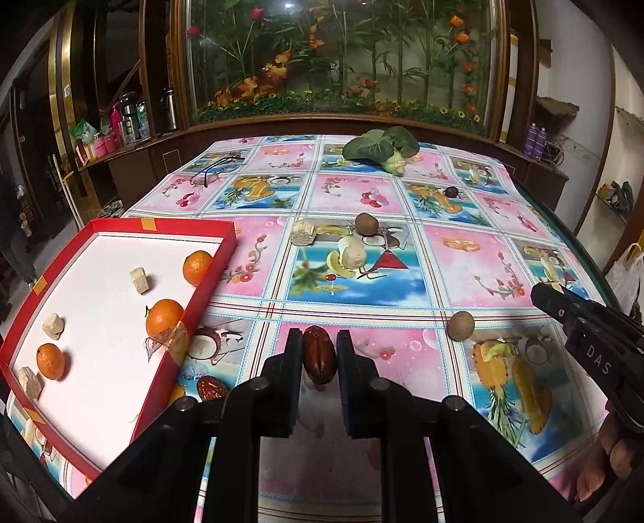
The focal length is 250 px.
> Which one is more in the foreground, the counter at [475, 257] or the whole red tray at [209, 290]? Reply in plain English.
The whole red tray.
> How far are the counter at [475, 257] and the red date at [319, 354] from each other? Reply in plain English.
~0.227 m
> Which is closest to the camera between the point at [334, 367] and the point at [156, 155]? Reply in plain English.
The point at [334, 367] sits closer.
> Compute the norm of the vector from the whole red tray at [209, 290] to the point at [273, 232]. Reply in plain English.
Roughly 0.106 m.
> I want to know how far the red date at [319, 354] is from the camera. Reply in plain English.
0.115 m or so.
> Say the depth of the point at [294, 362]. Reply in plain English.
Approximately 0.095 m.
